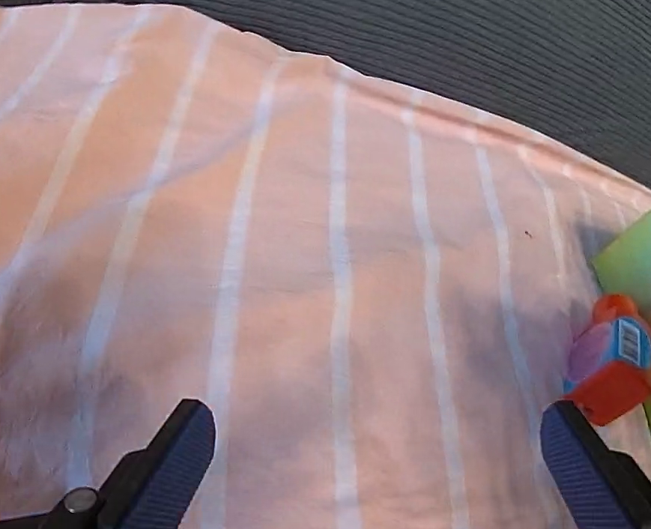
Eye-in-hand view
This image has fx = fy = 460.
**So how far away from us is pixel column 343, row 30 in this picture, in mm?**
287 mm.

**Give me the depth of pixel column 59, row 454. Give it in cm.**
13.8 cm.

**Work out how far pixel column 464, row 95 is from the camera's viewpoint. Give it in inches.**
12.7 in.

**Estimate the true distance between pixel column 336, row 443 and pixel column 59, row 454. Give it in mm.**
113 mm.

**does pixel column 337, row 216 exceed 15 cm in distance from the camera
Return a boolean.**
True

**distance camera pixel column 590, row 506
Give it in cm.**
7.3 cm.

